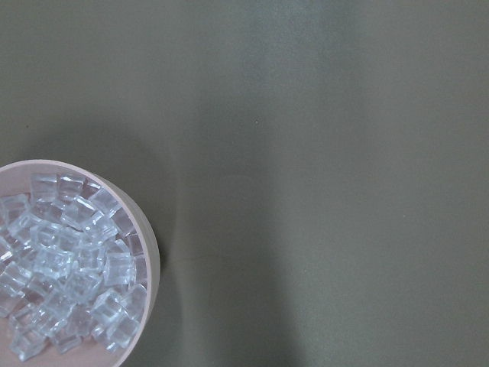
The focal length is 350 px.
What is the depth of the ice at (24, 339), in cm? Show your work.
Physical span ≈ 2.9 cm
Edge pixels: (17, 331), (37, 353)
Span in pixels = √((37 − 17)² + (353 − 331)²) = 30 px
Distance from the camera = focal length × physical span / span in pixels = 350 × 2.9 / 30 = 33.8 cm
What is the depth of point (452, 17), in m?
0.344
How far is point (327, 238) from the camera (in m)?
0.363
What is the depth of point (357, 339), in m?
0.360
